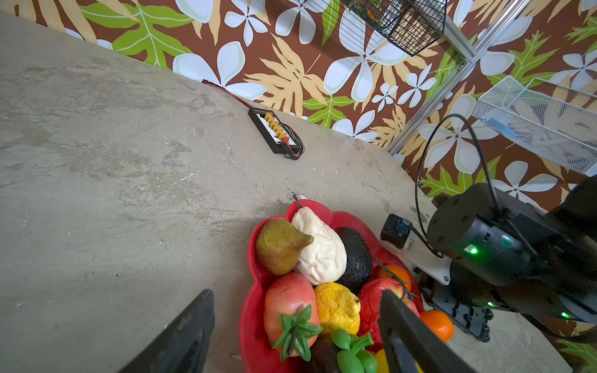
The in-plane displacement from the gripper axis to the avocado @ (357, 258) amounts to 8.1 centimetres to the right and 11.7 centimetres down.
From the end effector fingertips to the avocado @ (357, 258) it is 20.1 centimetres.
